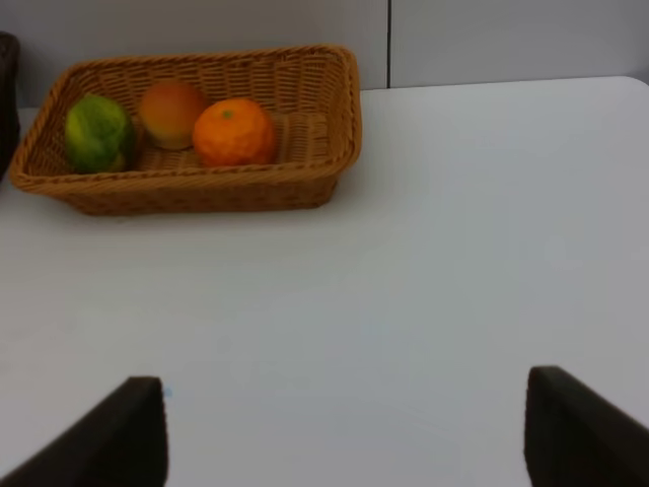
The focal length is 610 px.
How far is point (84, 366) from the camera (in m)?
0.45
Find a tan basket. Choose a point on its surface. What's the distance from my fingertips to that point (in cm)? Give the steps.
Where the fingertips would meet: at (346, 405), depth ≈ 12.0 cm
Tan basket: at (335, 153), depth ≈ 54.0 cm
Ahead = object depth − fingertip depth = 54.0 − 12.0 = 42.0 cm
Right of the fingertips ≈ 0.6 cm
Down from the fingertips ≈ -11.4 cm
Straight-line distance = √(ahead² + right² + down²) = √(42.0² + 0.6² + (-11.4)²) = 43.5 cm
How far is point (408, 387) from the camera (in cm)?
41.9
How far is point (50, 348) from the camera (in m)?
0.47
